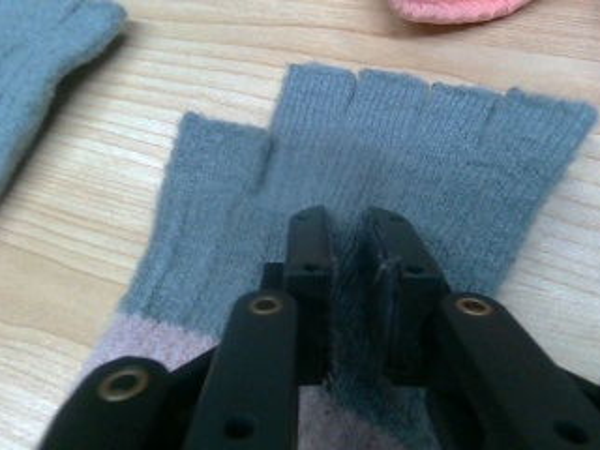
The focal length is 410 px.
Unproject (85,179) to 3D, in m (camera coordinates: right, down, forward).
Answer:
(-0.076, -0.016, 0.144)

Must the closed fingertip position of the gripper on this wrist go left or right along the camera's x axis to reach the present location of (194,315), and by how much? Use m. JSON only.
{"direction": "left", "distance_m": 0.037}

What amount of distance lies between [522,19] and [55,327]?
19.1 centimetres

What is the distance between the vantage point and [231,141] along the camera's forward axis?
12.2 centimetres

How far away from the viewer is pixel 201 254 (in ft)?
0.352

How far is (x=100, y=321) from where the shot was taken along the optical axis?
12.2 centimetres

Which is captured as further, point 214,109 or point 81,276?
point 214,109

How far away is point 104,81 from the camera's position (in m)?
0.163

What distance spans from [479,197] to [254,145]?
63 mm

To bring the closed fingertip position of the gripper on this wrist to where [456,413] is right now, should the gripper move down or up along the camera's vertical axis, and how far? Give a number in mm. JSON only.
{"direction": "down", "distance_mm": 20}

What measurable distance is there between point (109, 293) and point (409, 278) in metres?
0.095

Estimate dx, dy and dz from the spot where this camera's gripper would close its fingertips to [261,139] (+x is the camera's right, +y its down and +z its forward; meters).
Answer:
(-0.021, -0.034, 0.008)

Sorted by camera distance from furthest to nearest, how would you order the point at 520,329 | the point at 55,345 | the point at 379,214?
the point at 55,345 > the point at 379,214 > the point at 520,329

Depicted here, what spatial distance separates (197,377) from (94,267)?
85mm

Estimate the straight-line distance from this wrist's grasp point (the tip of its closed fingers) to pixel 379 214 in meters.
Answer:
0.021

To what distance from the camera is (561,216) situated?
117 millimetres

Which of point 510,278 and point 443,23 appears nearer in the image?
point 510,278

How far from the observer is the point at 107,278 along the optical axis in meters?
0.128

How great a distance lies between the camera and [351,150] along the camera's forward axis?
112 mm

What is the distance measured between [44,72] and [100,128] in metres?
0.027

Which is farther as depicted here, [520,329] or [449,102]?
[449,102]

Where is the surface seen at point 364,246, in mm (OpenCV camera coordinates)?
(15, 5, 96)

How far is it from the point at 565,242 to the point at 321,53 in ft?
0.345

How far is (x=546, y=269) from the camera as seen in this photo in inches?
4.41

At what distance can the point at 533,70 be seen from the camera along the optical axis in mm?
139

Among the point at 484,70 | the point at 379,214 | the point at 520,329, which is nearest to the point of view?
the point at 520,329

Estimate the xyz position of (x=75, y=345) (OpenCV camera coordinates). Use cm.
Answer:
(-6.6, 3.6, 12.0)
